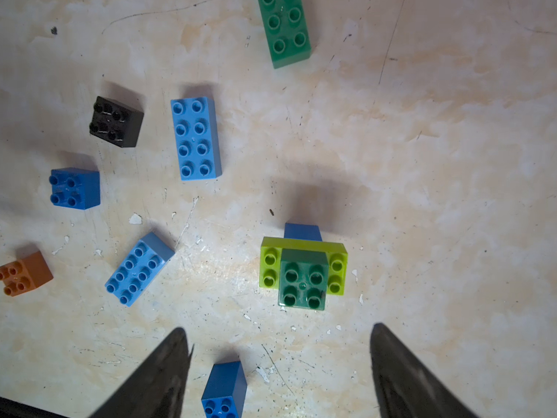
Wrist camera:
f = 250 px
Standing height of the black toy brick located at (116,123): 2.4 cm.
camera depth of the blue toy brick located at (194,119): 20.8 cm.
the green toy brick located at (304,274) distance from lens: 16.3 cm.
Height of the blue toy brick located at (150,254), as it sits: 2.4 cm.
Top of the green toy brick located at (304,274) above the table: 8.3 cm.
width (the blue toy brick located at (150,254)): 3.1 cm.
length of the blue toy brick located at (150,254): 6.8 cm.
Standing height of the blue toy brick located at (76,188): 2.4 cm.
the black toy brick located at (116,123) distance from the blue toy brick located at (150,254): 11.3 cm.
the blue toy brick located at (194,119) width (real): 3.5 cm.
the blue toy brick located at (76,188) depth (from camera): 22.6 cm.
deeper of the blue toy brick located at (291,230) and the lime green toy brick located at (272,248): The blue toy brick.
